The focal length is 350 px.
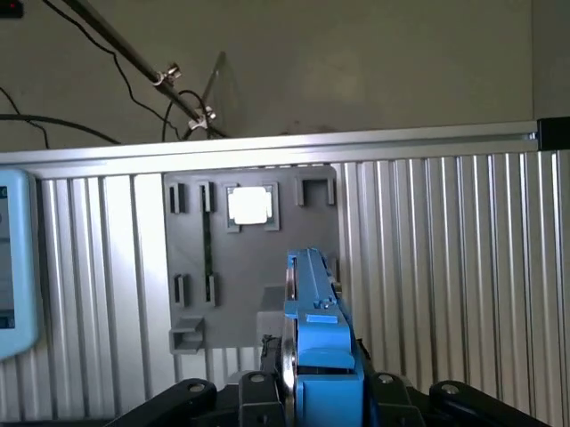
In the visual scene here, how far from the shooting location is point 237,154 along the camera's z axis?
0.43 metres

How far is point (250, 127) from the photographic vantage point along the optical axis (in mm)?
1256

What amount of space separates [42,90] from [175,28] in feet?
1.79

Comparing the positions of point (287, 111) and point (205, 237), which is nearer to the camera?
point (205, 237)

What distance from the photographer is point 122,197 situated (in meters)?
0.43

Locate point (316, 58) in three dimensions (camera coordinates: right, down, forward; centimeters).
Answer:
(11.7, -57.7, 126.1)

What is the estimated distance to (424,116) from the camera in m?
1.26

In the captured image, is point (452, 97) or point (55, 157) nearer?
point (55, 157)

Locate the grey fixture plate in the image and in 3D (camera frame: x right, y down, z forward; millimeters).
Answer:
[240, 266], at (-53, 59, 425)

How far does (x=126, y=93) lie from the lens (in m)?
1.27

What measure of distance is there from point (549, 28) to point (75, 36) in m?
1.68

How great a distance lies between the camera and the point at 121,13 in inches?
49.95

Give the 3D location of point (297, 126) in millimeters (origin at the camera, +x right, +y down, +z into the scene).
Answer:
(49, -327, 1260)

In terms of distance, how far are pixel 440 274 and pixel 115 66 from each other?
132.3 centimetres

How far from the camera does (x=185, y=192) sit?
42.1cm

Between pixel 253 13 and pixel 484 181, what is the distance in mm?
1141

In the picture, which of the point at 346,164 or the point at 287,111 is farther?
the point at 287,111

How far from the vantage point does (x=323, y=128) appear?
126.3 centimetres

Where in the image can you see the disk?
(288, 354)
